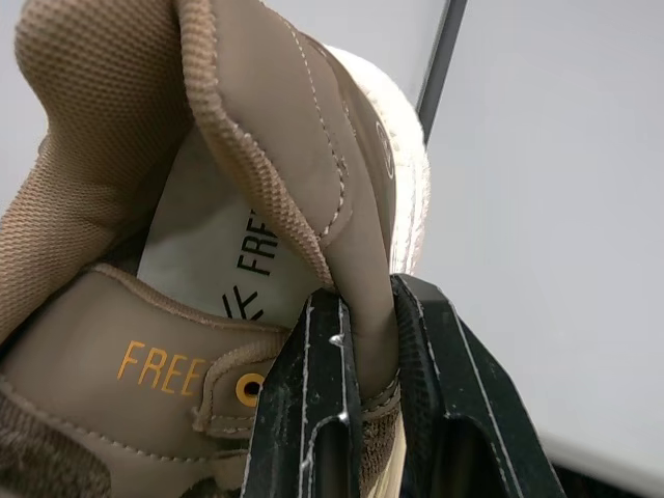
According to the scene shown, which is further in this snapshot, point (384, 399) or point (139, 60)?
point (384, 399)

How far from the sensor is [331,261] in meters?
0.078

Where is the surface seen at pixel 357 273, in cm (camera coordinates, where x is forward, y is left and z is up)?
(8.0, -0.5, -0.4)

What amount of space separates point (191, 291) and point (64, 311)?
0.091ft

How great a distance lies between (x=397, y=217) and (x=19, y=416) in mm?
100

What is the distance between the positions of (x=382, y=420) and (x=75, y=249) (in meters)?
0.081

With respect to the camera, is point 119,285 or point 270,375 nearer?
point 270,375

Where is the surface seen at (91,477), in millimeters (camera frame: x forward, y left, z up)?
(85, 50, -47)

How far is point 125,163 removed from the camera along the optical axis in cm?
8.3

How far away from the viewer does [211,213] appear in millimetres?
107

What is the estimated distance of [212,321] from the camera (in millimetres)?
98

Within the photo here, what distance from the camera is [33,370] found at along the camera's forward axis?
84mm

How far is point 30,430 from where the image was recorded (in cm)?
8.0

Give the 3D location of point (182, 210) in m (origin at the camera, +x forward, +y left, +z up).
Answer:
(0.106, 0.039, 0.011)

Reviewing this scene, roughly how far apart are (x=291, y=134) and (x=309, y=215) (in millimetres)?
14

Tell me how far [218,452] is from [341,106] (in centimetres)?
8.0

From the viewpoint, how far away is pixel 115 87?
0.064 m

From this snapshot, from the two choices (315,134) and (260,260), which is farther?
(260,260)

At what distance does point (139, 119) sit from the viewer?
72 millimetres

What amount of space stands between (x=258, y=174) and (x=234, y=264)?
0.160ft

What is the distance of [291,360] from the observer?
2.73 inches
